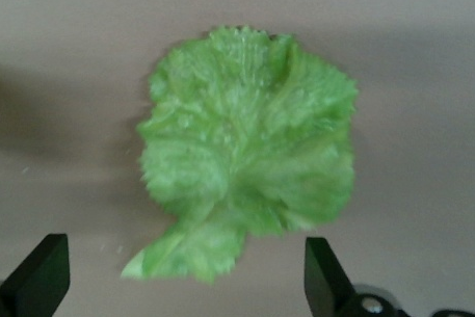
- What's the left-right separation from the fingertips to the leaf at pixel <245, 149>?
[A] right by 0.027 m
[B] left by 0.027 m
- A
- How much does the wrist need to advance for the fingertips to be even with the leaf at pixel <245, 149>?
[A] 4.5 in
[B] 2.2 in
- B
